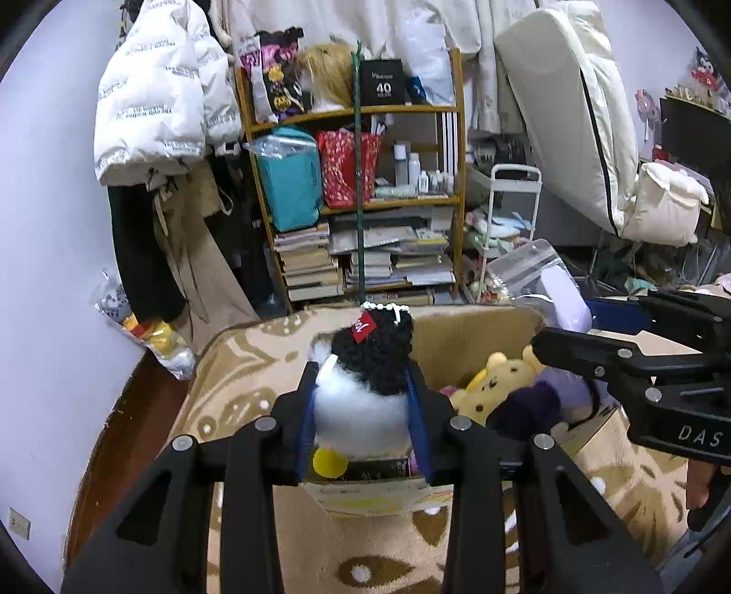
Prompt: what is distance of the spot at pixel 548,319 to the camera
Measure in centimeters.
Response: Roughly 11.4 cm

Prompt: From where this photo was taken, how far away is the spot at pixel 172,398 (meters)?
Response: Roughly 0.849 m

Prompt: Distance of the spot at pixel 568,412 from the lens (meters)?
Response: Roughly 0.131 m

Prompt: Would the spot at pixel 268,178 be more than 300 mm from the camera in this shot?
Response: Yes

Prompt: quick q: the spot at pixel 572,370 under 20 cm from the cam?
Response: Yes

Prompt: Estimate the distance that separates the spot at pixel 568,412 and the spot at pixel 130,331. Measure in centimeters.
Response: Roughly 105.3 cm

